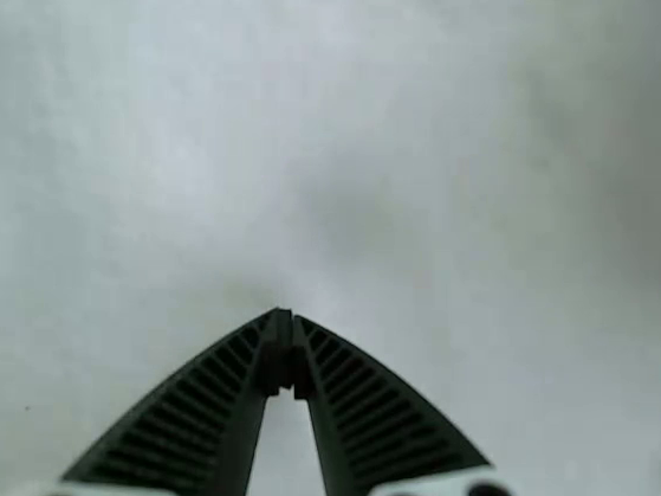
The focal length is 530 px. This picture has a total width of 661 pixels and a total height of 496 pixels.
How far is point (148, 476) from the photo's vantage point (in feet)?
0.262

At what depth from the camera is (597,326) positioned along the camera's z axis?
0.132m

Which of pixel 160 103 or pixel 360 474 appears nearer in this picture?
pixel 360 474

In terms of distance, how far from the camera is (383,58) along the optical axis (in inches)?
5.27

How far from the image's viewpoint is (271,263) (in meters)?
0.140

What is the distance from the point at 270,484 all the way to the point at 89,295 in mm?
71

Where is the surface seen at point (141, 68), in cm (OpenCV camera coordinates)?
(-5.0, -4.7, 14.0)

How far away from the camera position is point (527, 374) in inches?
5.31

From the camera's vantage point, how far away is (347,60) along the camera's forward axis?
0.442ft

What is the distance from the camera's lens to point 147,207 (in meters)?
0.142

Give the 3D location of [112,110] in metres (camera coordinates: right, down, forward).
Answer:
(-0.058, -0.037, 0.142)

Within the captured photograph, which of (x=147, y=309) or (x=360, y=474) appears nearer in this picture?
(x=360, y=474)

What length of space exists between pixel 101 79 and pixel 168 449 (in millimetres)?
102

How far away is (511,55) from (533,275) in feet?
0.177

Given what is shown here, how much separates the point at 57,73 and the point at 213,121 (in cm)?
4.5

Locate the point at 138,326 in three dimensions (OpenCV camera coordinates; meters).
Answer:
(-0.052, 0.021, 0.144)

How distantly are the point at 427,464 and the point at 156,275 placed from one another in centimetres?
9.0

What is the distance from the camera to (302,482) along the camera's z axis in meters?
0.142

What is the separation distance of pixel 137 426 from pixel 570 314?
0.102 metres

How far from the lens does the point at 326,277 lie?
0.454ft
